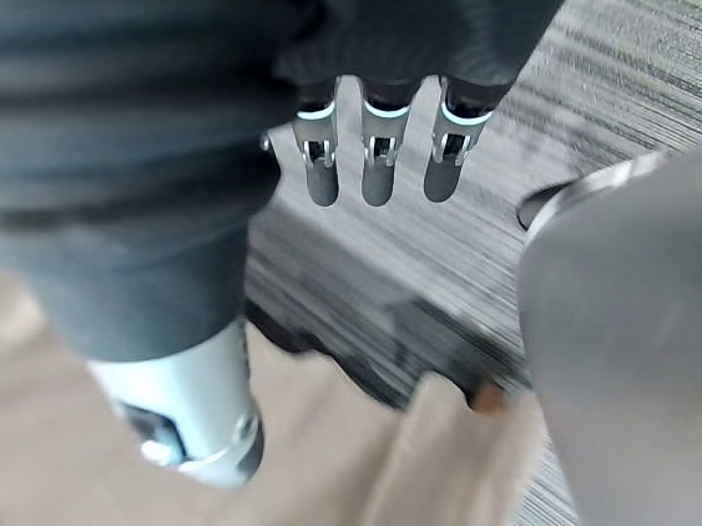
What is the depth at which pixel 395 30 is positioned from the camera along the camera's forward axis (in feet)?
0.21

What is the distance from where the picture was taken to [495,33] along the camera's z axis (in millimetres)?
67

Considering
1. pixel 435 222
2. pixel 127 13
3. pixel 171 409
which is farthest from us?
pixel 435 222

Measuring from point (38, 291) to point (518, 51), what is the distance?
97mm

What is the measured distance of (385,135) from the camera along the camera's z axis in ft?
0.51

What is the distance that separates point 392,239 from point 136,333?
0.64 m

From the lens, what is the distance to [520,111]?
569 millimetres

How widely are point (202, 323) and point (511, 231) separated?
594 mm

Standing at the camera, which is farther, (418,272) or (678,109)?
(418,272)

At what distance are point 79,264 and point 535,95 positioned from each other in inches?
25.01

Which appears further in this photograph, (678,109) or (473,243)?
(473,243)

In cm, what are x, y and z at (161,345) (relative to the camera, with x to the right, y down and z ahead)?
(-4.0, 1.7, 7.8)

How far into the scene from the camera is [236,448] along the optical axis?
11.3 cm

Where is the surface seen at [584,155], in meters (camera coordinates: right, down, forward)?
(0.325, -0.150, 0.536)

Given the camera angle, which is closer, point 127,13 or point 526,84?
point 127,13

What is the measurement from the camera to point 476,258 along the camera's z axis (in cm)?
63.1

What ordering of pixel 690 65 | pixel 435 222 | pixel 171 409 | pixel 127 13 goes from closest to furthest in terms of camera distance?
pixel 127 13, pixel 171 409, pixel 690 65, pixel 435 222

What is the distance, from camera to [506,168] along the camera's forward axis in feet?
1.93

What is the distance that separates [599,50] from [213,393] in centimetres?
65.1

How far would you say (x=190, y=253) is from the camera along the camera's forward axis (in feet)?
0.22

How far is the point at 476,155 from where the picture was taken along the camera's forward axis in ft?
2.02

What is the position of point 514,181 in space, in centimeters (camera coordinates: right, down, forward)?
(25.2, -12.5, 59.0)
